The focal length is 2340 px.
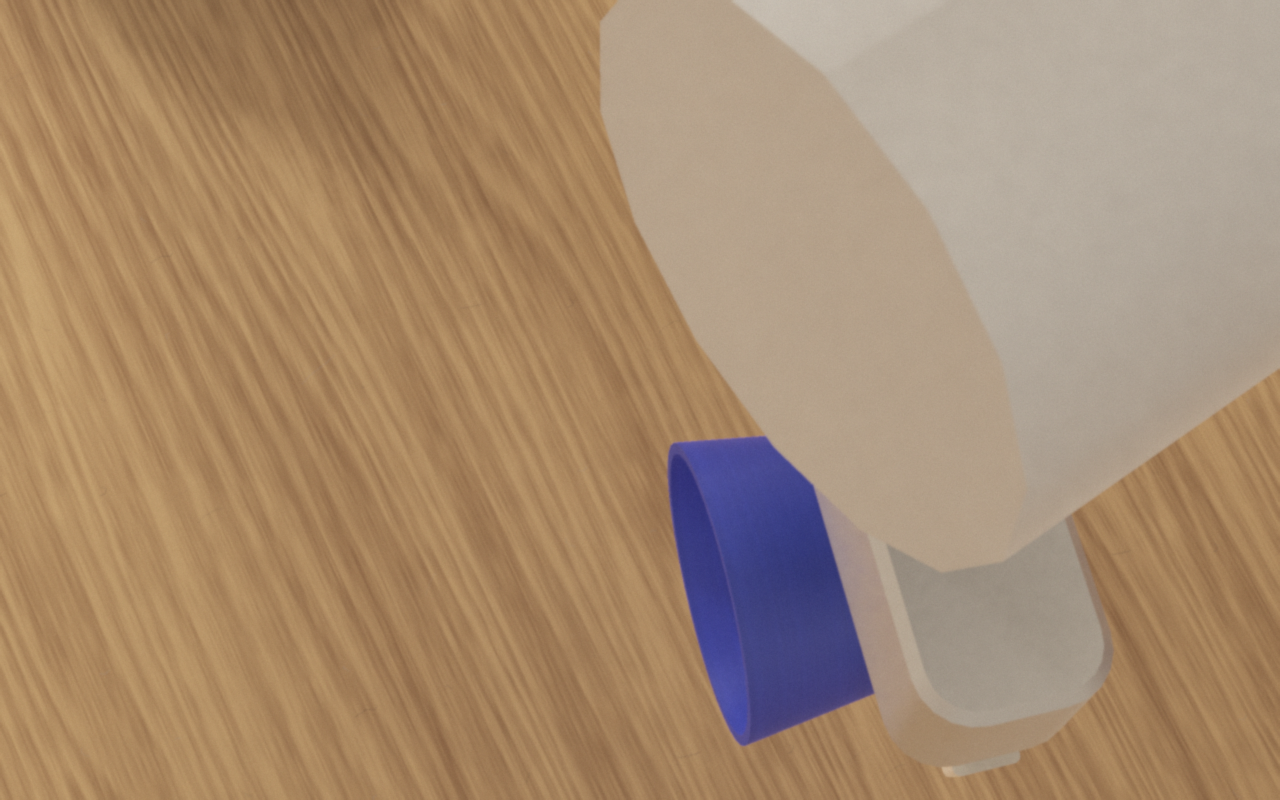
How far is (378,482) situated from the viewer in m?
0.74

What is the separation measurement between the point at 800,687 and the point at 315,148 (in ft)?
0.90

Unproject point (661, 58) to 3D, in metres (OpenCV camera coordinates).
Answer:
(0.003, -0.054, 0.372)

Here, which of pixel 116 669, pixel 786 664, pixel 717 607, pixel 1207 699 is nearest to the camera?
pixel 786 664

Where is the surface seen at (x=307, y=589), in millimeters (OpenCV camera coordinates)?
(-103, 59, 723)

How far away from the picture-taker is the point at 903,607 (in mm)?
504

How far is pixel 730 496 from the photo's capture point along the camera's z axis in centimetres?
59.5

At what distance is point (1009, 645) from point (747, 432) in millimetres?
266

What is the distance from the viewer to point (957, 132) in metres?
0.33

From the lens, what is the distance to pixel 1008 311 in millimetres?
328

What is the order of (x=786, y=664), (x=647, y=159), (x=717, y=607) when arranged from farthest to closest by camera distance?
(x=717, y=607), (x=786, y=664), (x=647, y=159)

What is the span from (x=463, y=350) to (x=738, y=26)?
42.1 centimetres

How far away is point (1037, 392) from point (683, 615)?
1.348ft

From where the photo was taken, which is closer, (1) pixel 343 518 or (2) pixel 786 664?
(2) pixel 786 664

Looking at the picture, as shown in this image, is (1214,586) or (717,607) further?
(1214,586)

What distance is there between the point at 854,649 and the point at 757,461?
5.4cm

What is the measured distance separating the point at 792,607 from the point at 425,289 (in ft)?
0.72

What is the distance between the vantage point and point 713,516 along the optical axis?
59.0cm

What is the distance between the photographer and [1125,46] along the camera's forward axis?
1.102 feet

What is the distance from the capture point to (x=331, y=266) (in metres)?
0.76

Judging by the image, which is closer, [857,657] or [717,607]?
[857,657]

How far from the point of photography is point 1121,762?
0.74 metres

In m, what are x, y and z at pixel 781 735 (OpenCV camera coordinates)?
(0.044, 0.105, 0.731)
